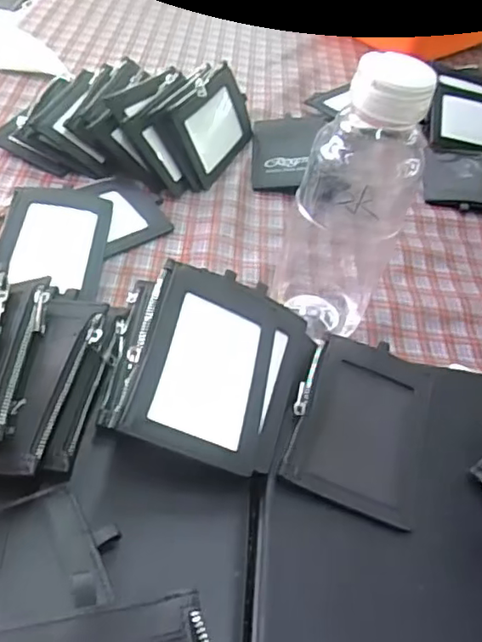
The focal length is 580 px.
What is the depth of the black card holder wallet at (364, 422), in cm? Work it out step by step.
Endpoints: (394, 356), (341, 507)
Physical size ≈ 9.3 cm
Apparent size = √((394 - 341)² + (507 - 356)²) = 160 px
Distance from the camera = focal length · physical size / apparent size = 580 · 9.3 / 160 = 33.7 cm
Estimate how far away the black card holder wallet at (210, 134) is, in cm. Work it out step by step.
Endpoints: (224, 61), (199, 191)
Physical size ≈ 11.8 cm
Apparent size = √((224 - 199)² + (191 - 61)²) = 132 px
Distance from the camera = focal length · physical size / apparent size = 580 · 11.8 / 132 = 51.8 cm
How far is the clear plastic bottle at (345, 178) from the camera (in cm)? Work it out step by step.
Endpoints: (404, 55), (311, 337)
Physical size ≈ 18.7 cm
Apparent size = √((404 - 311)² + (337 - 55)²) = 297 px
Distance from the camera = focal length · physical size / apparent size = 580 · 18.7 / 297 = 36.5 cm
